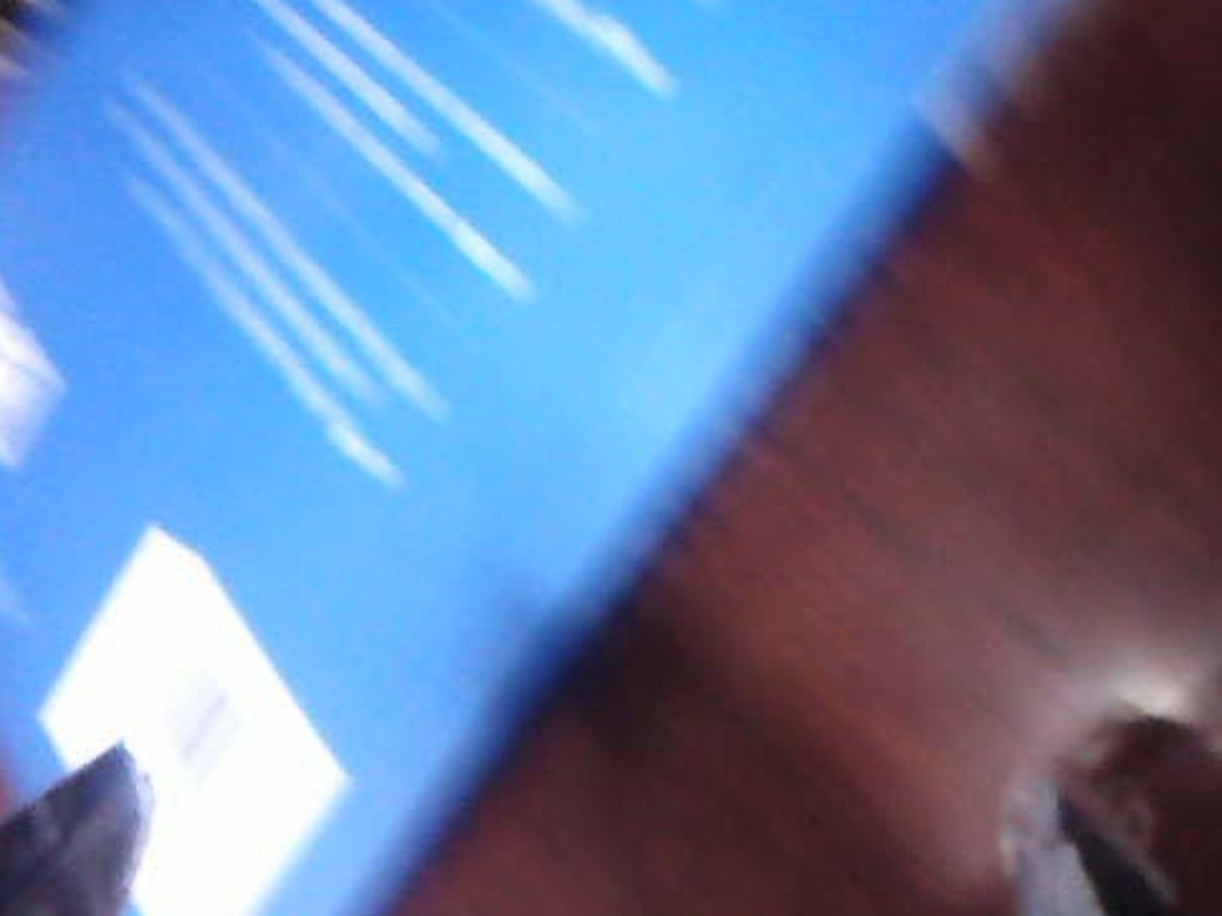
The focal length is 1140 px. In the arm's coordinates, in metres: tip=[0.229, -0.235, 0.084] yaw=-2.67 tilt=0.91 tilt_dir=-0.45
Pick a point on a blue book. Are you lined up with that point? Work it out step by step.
Blue book: at (489, 244)
Going straight down, the gripper lands at: (884, 735)
Offset right in the picture: about -0.055 m
Offset up in the picture: about 0.064 m
Picture right, in the arm's axes = (cos(yaw), sin(yaw)) = (cos(-2.67), sin(-2.67)) = (-0.891, -0.454)
Picture up, in the arm's axes = (-sin(yaw), cos(yaw)) = (0.454, -0.891)
Move = offset right * picture right + offset up * picture up = -0.055 * (-0.891, -0.454) + 0.064 * (0.454, -0.891) = (0.078, -0.032) m
Target = tip + move = (0.229, -0.235) + (0.078, -0.032) = (0.307, -0.267) m
Length of the move = sqrt(0.078^2 + (-0.032)^2) = 0.084 m
Lined up (within 0.02 m)? 0.084 >= 0.02, so no
